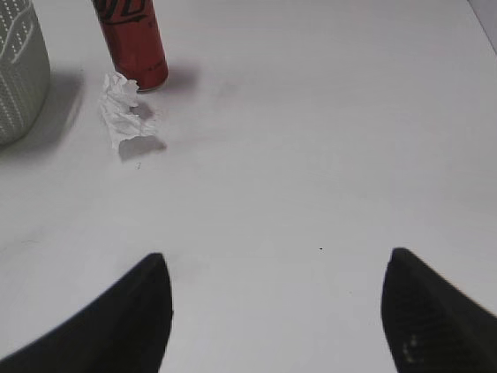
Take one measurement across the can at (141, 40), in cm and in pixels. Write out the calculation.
True size ≈ 5.8 cm
Edge pixels: (108, 48), (160, 36)
Apparent size = sqrt((160 - 108)^2 + (48 - 36)^2) = 53 px
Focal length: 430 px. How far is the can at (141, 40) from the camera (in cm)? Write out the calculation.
Distance = focal length * true size / apparent size = 430 * 5.8 / 53 = 47.1 cm
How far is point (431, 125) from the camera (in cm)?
47.8
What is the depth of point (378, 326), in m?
0.335
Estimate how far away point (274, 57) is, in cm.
56.7
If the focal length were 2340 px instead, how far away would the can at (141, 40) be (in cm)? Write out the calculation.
Distance = focal length * true size / apparent size = 2340 * 5.8 / 53 = 256.1 cm
